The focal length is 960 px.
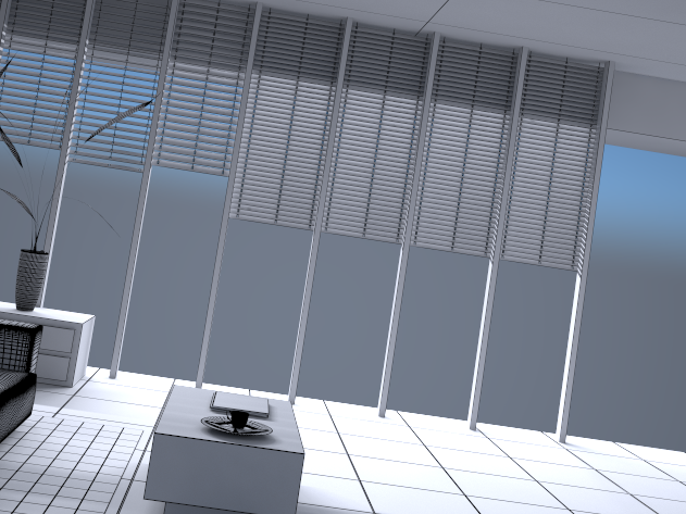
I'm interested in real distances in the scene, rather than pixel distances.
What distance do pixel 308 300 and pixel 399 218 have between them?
0.99 meters

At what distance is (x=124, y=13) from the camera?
759cm

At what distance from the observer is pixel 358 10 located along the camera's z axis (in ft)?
23.6

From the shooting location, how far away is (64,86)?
7.36 meters

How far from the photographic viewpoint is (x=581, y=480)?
6.47 metres

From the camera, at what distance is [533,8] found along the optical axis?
642 cm

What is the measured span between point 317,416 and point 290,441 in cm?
281

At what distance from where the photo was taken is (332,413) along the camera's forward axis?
7399 millimetres

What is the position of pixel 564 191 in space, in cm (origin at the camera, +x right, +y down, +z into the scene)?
(179, -53, 781)

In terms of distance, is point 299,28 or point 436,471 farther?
point 299,28

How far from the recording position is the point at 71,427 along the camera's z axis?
561 cm

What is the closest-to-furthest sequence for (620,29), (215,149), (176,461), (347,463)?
(176,461)
(347,463)
(620,29)
(215,149)

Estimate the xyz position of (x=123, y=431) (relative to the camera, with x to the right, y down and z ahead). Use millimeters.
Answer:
(-1292, 1022, 5716)

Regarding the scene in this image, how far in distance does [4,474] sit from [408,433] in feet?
10.9

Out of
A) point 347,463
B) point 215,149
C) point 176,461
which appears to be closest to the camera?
point 176,461

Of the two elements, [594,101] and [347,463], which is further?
[594,101]

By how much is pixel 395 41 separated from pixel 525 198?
5.40ft

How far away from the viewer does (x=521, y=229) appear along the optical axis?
7784 mm

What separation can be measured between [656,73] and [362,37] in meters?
2.46

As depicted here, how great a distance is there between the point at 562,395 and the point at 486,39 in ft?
9.46

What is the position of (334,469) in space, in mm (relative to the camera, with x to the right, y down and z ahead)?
(-53, 1215, 5660)

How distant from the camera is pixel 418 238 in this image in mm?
7702
